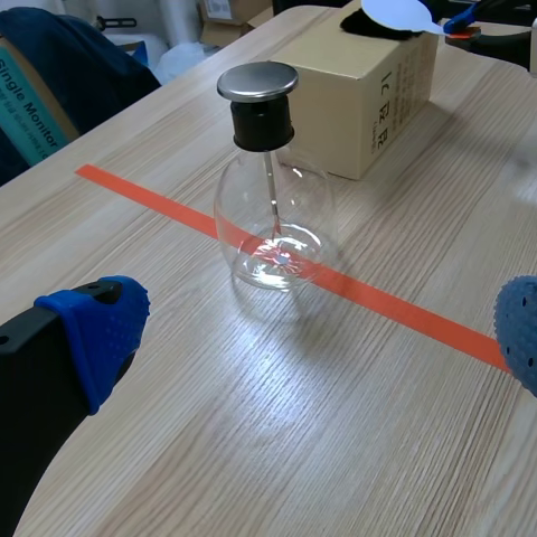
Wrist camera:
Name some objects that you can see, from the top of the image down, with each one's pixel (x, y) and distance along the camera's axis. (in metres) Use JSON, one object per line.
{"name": "brown cardboard box", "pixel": [214, 34], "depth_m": 2.228}
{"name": "white plastic bag", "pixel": [181, 57], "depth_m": 2.182}
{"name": "brown cardboard box", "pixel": [354, 95], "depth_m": 0.368}
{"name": "clear glass bottle", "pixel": [275, 217], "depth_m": 0.309}
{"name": "orange tape strip", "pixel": [444, 330], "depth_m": 0.308}

